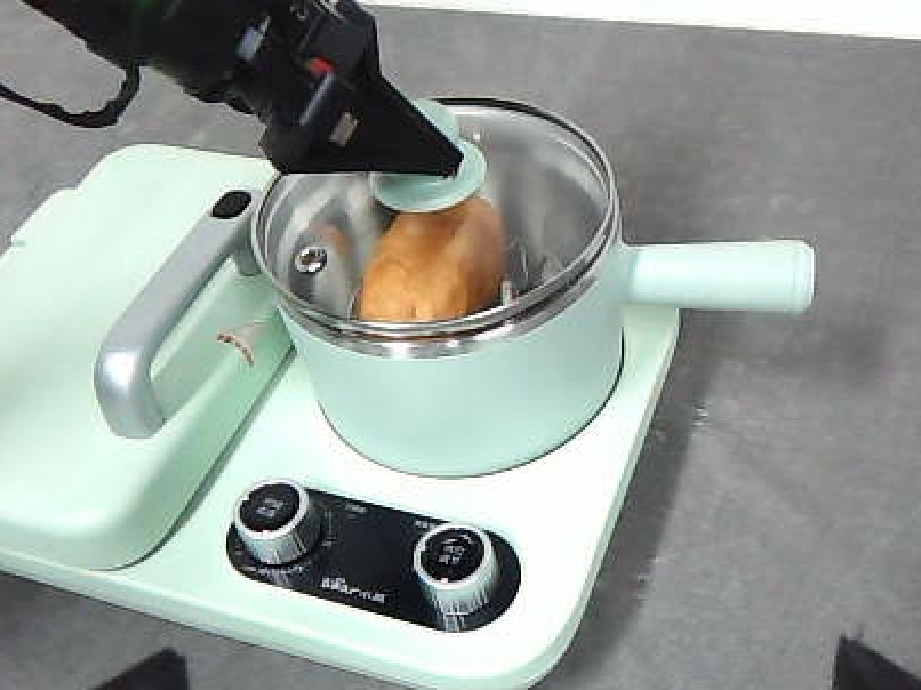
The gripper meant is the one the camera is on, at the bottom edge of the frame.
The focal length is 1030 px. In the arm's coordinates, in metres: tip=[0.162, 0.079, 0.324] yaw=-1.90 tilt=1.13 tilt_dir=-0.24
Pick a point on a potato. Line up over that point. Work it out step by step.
Potato: pixel (435, 261)
Going straight down, the gripper lands: below the image
Gap right in the image ≈ -0.059 m
Gap up in the image ≈ 0.288 m
Image right, in the arm's axes = (cos(yaw), sin(yaw)) = (cos(-1.90), sin(-1.90)) = (-0.323, -0.946)
Image up, in the arm's axes = (-sin(yaw), cos(yaw)) = (0.946, -0.323)
Move = gap right × image right + gap up × image up = -0.059 × (-0.323, -0.946) + 0.288 × (0.946, -0.323) = (0.292, -0.037) m
New position = tip + move = (0.162, 0.079) + (0.292, -0.037) = (0.454, 0.042) m
Length of the move = √(0.292² + (-0.037)²) = 0.294 m
Lined up already (within 0.02 m)? 0.294 ≥ 0.02, so no
